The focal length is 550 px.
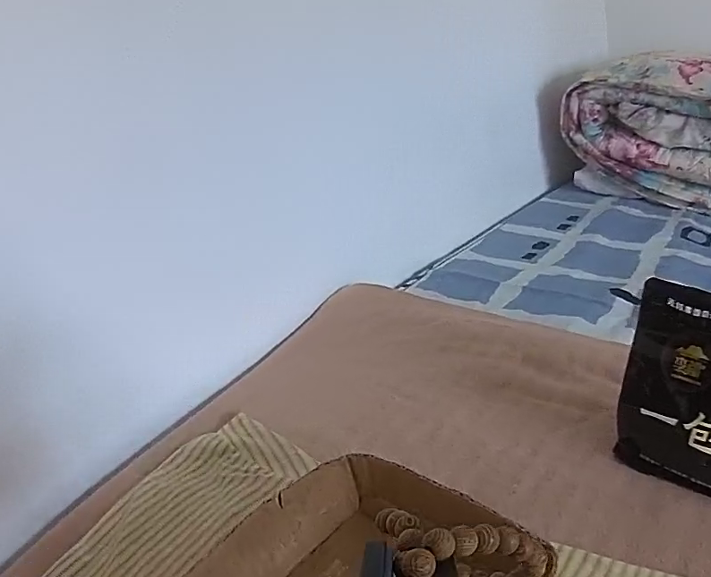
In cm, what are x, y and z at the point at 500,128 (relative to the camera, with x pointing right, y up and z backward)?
(25.2, 29.9, -94.9)

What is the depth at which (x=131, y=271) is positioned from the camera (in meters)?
0.49

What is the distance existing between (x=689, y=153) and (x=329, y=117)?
2.357ft

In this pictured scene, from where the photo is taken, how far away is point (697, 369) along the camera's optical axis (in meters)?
0.33

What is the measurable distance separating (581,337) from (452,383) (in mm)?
155

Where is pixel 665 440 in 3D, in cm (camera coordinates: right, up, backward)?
(23.1, -10.4, -35.1)

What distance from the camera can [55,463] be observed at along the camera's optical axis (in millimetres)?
443

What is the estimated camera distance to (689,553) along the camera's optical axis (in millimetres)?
292

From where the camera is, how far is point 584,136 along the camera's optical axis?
1.02 meters

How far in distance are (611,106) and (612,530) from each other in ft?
2.94

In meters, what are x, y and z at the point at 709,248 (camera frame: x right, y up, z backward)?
(0.567, 0.095, -0.766)

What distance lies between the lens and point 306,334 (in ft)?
2.08

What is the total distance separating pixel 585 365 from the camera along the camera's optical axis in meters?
0.51

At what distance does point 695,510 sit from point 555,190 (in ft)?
2.94

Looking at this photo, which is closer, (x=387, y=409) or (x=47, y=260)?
(x=47, y=260)

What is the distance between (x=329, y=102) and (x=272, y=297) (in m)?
0.24

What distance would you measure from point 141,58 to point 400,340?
397mm

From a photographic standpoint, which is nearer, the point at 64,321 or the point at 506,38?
the point at 64,321

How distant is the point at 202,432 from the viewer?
504 millimetres

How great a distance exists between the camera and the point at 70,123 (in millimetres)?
416

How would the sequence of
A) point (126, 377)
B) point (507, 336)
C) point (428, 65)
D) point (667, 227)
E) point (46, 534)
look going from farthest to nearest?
1. point (667, 227)
2. point (428, 65)
3. point (507, 336)
4. point (126, 377)
5. point (46, 534)

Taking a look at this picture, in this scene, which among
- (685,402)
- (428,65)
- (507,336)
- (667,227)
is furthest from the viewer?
(667,227)
